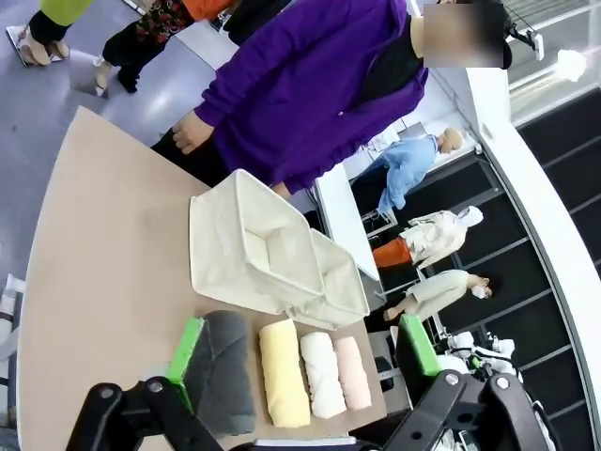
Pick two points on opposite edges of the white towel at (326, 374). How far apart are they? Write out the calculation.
Real size ~ 7.0 cm
Edge pixels: (308, 378), (337, 372)
Apparent size = sqrt((337 - 308)**2 + (378 - 372)**2) = 30 px
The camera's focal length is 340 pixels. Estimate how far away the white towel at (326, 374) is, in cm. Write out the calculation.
Depth = focal length * real size / apparent size = 340 * 7.0 / 30 = 79.3 cm
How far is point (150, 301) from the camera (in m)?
0.49
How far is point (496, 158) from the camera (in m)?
4.17
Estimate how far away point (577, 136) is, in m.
3.52
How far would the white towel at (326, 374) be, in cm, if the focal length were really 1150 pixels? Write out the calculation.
Depth = focal length * real size / apparent size = 1150 * 7.0 / 30 = 268.3 cm
